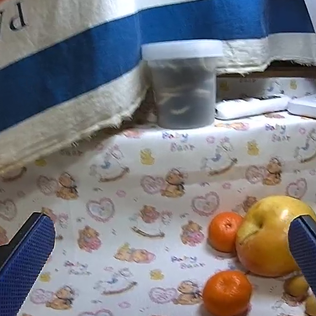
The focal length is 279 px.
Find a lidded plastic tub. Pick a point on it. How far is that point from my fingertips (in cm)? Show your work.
Where the fingertips would meet: at (168, 207), depth ≈ 13.1 cm
Lidded plastic tub: at (182, 86), depth ≈ 32.8 cm
Forward = object depth − fingertip depth = 32.8 − 13.1 = 19.7 cm
Right of the fingertips ≈ 1.6 cm
Down from the fingertips ≈ -9.2 cm
Straight-line distance = √(forward² + right² + down²) = √(19.7² + 1.6² + (-9.2)²) = 21.8 cm
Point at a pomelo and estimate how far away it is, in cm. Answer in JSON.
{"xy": [270, 236], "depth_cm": 23.4}
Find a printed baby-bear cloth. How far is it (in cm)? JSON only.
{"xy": [126, 195], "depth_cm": 33.2}
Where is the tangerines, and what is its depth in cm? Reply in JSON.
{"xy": [227, 293], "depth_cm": 20.6}
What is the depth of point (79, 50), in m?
0.272
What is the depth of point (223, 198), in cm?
34.3
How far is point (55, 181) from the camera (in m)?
0.322
